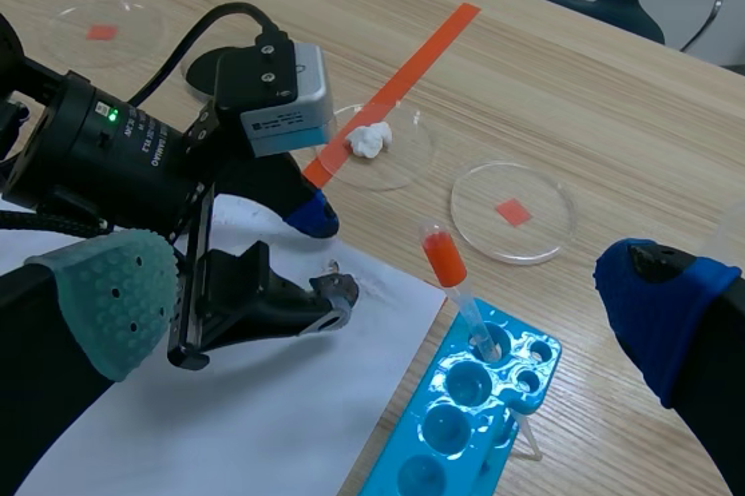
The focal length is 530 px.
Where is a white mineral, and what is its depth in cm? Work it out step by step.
Location: (368, 138)
Edges: (352, 150), (390, 129)
Size in the image = sqrt((390 - 352)**2 + (150 - 129)**2) = 43 px
True size ~ 3.3 cm
Depth = focal length * true size / size in the image = 530 * 3.3 / 43 = 40.7 cm
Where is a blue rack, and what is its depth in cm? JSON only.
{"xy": [442, 461], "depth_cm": 26.1}
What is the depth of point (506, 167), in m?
0.405
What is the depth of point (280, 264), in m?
0.328
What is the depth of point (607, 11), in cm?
113.0
